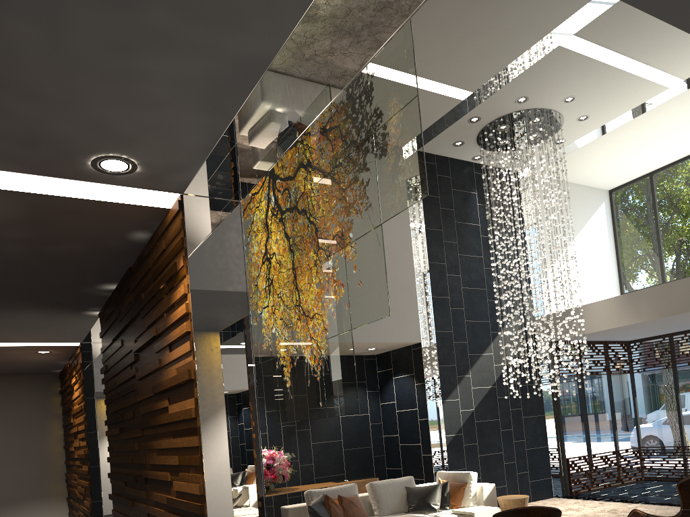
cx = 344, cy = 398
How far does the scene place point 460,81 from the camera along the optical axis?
7.59m

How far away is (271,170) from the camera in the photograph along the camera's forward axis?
487cm

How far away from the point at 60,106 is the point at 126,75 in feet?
1.05

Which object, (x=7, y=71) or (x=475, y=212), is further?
(x=475, y=212)

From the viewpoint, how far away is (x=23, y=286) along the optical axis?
166 inches

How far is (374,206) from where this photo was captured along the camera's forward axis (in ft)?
11.8

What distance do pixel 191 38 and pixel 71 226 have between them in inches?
68.4

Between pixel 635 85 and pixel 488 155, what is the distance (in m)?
2.11

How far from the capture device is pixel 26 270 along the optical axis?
3.85 meters

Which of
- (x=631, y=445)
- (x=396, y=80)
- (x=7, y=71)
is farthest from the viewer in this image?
(x=631, y=445)

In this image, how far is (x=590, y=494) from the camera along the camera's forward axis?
10364 millimetres

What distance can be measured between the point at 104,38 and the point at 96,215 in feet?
4.71

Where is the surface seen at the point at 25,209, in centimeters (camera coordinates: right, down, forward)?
(-159, -94, 289)

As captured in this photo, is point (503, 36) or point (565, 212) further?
point (565, 212)

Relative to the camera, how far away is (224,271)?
296 centimetres

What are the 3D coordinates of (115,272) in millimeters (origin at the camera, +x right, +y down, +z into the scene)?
(-1613, -880, 4086)

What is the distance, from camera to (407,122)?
3.28 meters

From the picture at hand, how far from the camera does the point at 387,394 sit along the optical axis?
9.95m

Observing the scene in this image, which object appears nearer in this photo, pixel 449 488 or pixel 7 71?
pixel 7 71

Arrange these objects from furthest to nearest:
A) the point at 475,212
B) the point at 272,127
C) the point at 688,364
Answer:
1. the point at 688,364
2. the point at 475,212
3. the point at 272,127

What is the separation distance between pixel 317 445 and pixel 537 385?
4087 millimetres

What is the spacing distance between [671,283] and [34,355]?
8.88 m

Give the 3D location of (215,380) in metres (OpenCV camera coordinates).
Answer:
(-0.64, -0.09, 2.88)
